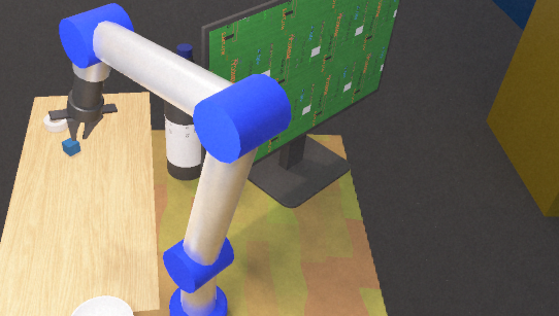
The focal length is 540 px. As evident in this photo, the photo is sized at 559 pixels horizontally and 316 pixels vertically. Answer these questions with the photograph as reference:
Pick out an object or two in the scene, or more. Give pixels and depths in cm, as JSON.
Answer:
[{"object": "monitor", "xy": [313, 66], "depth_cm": 108.4}]

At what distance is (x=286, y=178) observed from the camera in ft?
4.02

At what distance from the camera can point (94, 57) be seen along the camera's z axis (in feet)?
2.51

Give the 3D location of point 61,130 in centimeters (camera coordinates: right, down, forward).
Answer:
(-53.0, -6.8, 128.7)

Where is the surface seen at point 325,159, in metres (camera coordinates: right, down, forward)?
(0.106, 0.002, 1.291)

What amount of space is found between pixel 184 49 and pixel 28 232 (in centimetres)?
47.3

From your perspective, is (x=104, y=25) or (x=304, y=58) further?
(x=304, y=58)

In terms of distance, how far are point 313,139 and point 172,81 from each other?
730mm

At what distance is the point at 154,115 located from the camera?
2.64m

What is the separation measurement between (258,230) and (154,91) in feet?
1.66

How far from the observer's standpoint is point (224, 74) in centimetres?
89.3

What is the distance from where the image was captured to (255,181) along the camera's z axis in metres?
1.21

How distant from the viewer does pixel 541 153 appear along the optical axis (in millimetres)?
2385

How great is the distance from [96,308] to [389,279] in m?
1.33

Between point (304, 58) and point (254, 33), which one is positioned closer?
point (254, 33)

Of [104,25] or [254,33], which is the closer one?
[104,25]

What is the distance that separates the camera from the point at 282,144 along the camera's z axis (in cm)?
115.2

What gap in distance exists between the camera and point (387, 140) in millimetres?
2666
